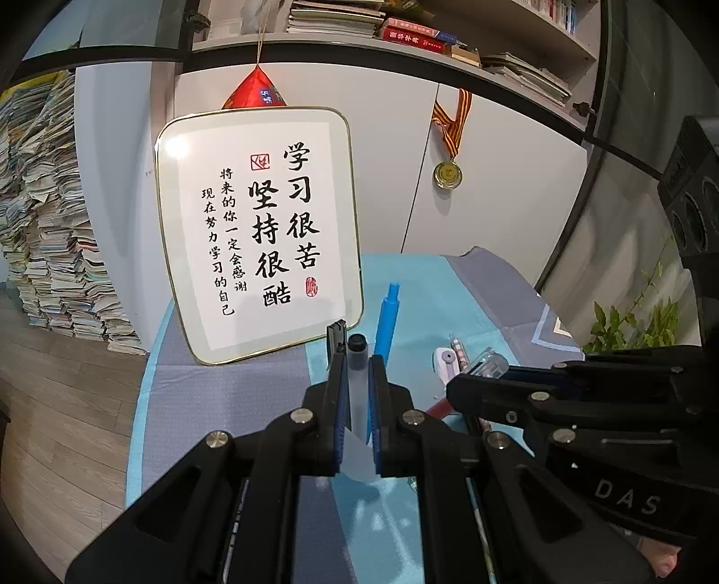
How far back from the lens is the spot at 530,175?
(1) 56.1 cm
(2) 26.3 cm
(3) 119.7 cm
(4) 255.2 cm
1
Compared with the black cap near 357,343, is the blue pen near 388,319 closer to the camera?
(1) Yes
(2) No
2
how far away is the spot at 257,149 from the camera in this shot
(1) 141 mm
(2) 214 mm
2
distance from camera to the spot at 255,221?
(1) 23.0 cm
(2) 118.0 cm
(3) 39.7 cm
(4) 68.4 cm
1
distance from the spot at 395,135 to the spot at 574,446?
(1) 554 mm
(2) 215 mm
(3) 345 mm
1
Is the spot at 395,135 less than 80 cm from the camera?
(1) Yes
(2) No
1
